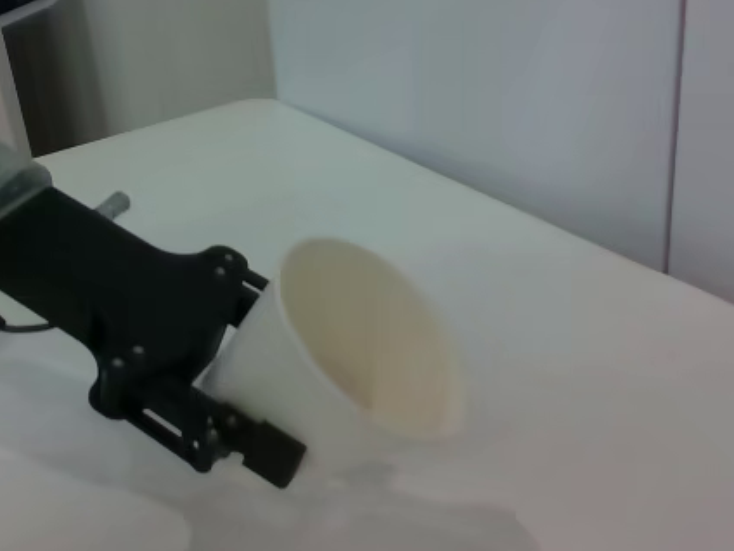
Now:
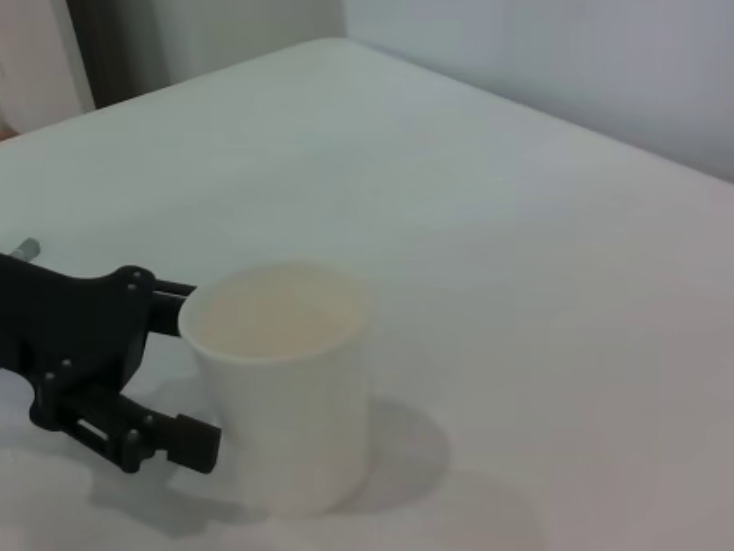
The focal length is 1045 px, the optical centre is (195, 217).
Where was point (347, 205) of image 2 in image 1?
[272, 266]
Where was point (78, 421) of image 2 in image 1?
moved
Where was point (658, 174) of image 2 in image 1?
[569, 247]
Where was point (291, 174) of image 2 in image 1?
[220, 233]
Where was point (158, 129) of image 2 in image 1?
[90, 182]
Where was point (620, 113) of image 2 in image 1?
[535, 187]
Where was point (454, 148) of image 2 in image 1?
[378, 213]
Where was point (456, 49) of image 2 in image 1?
[383, 116]
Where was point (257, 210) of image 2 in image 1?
hidden
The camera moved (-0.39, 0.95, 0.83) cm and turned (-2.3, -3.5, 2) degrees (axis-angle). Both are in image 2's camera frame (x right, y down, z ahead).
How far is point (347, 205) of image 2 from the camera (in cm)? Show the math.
In image 1: (272, 266)
Lens distortion: small
Corrected for the turn = (272, 266) rotated by (2.3, 3.5, -2) degrees = (337, 220)
Disparity in y = 220 − 205 = 15 px
Pixels from centre = 220 − 217 = 3 px
Depth = (focal length × move down − pixels from centre × move ahead) / disparity = (1045 × 0.95 − 3 × 0.83) / 15 = (992.75 − 2.49) / 15 = 990.26 / 15 = 66.0 cm
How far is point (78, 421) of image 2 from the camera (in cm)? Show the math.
In image 1: it moved, so can't triangulate
Depth ≈ 40.5 cm
